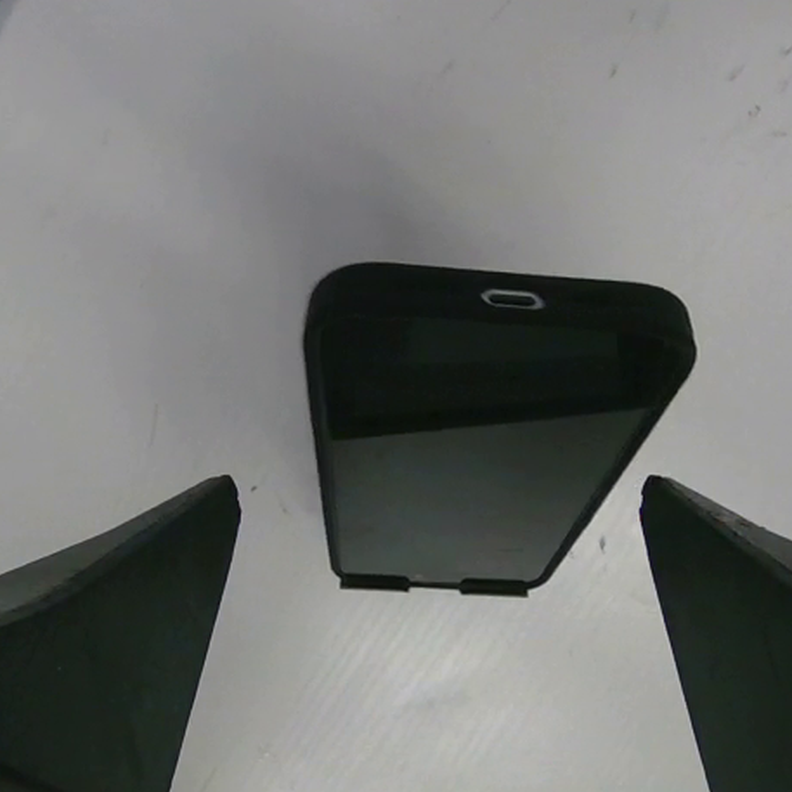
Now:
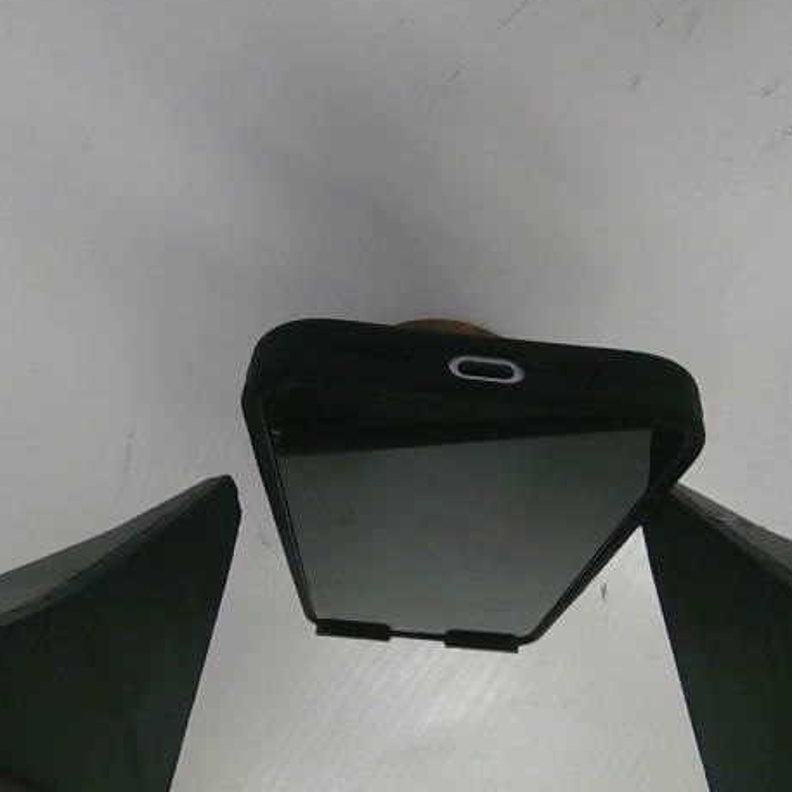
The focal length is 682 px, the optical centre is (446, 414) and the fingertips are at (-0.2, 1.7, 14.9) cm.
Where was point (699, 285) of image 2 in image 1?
[680, 256]
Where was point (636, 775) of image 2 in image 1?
[637, 718]
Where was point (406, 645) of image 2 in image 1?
[424, 596]
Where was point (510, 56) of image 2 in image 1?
[497, 50]
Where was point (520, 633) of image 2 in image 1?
[529, 578]
